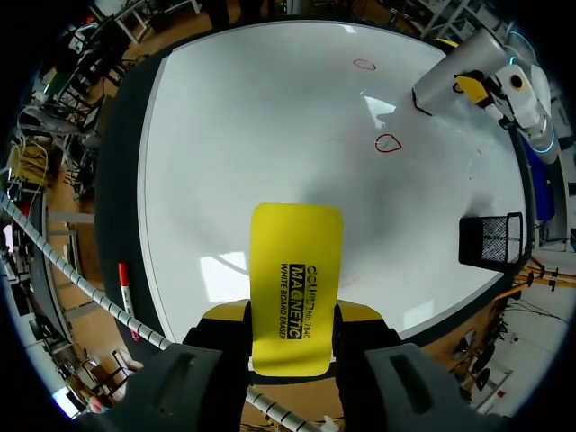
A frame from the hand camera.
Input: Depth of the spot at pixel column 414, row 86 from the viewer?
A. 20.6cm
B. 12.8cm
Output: A.
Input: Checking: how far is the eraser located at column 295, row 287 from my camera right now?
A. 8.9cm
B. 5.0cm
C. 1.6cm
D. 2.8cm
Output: A.
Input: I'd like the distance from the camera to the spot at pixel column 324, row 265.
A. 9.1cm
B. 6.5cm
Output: A.
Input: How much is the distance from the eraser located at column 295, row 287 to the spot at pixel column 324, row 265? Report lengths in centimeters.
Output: 1.8cm
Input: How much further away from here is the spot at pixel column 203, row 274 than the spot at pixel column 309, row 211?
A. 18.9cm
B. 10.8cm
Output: B.
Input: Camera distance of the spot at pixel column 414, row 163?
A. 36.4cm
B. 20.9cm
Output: B.
